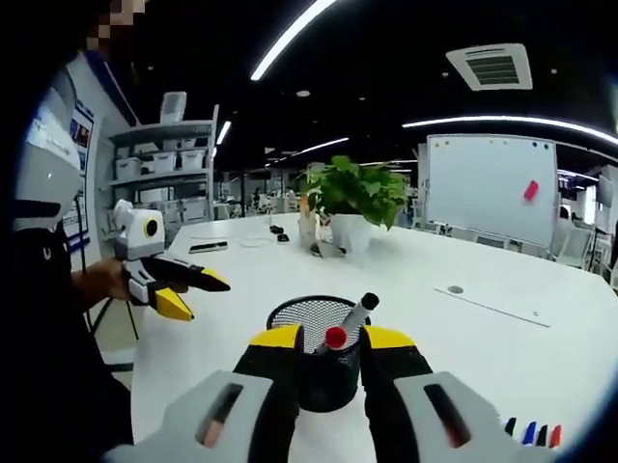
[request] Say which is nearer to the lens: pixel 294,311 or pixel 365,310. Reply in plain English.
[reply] Of pixel 294,311 and pixel 365,310, the one in front from the camera's view is pixel 365,310.
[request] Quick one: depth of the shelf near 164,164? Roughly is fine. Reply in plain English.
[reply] The camera is separated from the shelf near 164,164 by 70 inches.
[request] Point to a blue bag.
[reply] I can't tell, because I don't see any blue bag.
